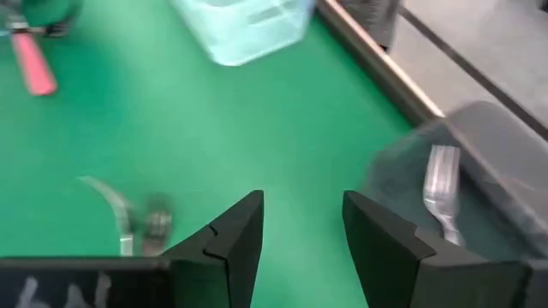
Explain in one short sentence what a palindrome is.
A palindrome is a word or phrase that reads the same forwards and backwards.
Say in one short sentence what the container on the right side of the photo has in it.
The dark grey container on the right has a silver fork in it.
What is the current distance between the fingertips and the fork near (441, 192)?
14.8 cm
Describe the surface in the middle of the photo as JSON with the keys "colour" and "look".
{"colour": "green", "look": "flat and plain"}
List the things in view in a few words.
Fork, grey bin, clear container, pink-handled item, blurry metal utensils, black gripper fingers
